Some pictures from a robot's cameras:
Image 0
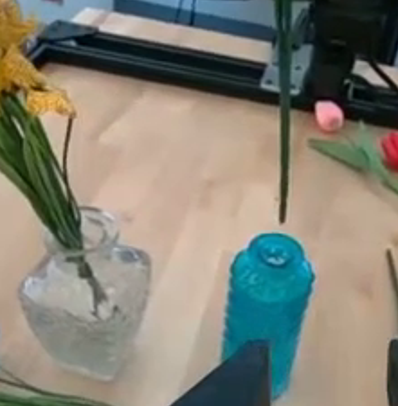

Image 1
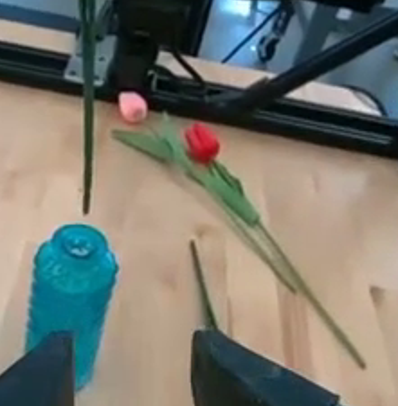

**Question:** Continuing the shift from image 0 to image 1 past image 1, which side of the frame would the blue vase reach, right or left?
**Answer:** left

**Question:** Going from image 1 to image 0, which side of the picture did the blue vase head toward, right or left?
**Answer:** right

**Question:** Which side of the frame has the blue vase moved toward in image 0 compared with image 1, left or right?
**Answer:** right

